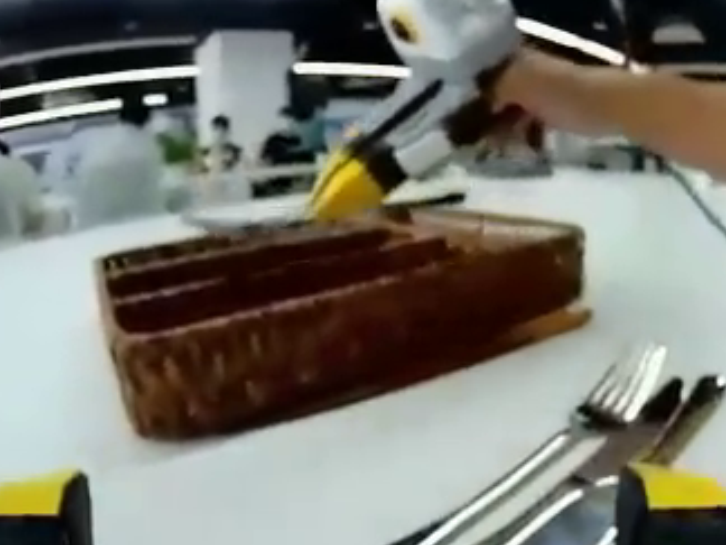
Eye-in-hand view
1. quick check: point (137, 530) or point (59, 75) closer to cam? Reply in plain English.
I'd say point (137, 530).
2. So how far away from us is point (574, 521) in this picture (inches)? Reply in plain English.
Approximately 5.2 in.
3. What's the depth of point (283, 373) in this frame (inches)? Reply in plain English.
Estimated at 8.6 in.
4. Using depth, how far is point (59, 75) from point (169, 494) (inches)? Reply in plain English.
About 191.7 in, straight-line.
